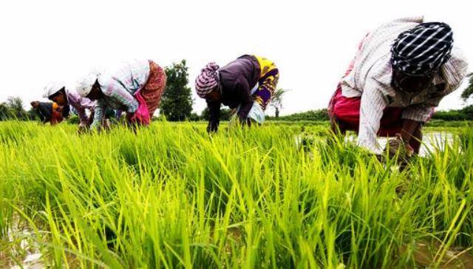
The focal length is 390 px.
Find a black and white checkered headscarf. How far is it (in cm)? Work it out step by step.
Pixel: (422, 48)
Endpoints: (392, 65), (452, 32)
Apparent size = sqrt((452 - 392)^2 + (65 - 32)^2) = 68 px
Real size: about 24.0 cm
Depth = focal length * real size / apparent size = 390 * 24.0 / 68 = 137.6 cm
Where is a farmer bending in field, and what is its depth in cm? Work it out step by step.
Pixel: (397, 83)
Endpoints: (344, 132), (447, 26)
Apparent size = sqrt((447 - 344)^2 + (132 - 26)^2) = 148 px
Real size: about 59.7 cm
Depth = focal length * real size / apparent size = 390 * 59.7 / 148 = 157.3 cm
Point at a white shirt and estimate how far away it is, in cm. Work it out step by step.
Pixel: (380, 77)
Endpoints: (360, 106), (457, 48)
Apparent size = sqrt((457 - 360)^2 + (106 - 48)^2) = 113 px
Real size: about 47.3 cm
Depth = focal length * real size / apparent size = 390 * 47.3 / 113 = 163.2 cm
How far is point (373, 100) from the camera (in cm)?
152.9
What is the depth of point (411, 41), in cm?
137.6
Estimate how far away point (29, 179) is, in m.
1.384
